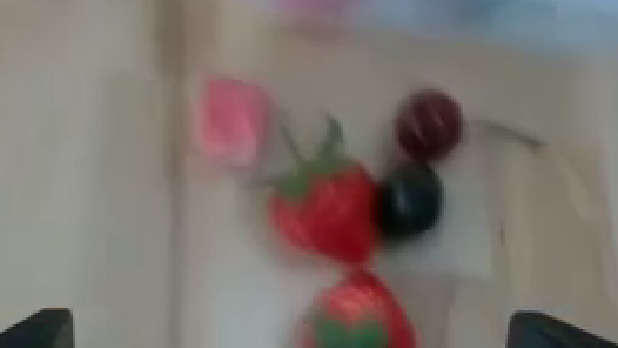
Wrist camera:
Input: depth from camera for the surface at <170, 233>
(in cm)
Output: 23.5
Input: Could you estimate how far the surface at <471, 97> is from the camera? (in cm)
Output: 27.0
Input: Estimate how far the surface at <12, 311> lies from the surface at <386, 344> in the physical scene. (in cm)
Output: 11.0
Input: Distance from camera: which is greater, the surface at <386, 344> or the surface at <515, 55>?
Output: surface at <515, 55>
